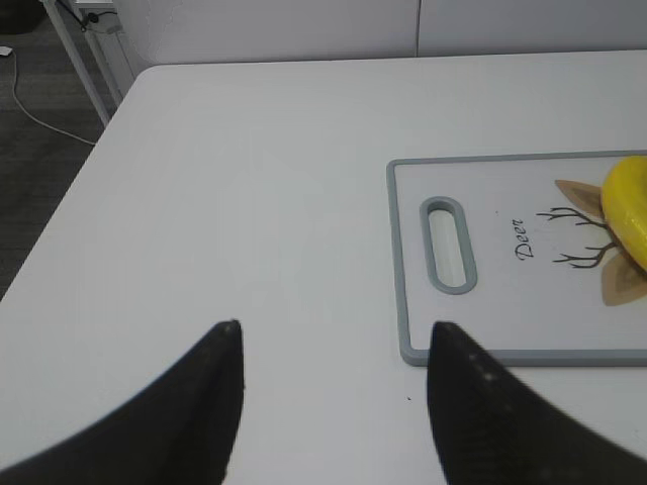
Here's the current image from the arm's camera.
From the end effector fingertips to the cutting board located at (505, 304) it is 0.314m.
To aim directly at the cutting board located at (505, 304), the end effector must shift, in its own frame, down.
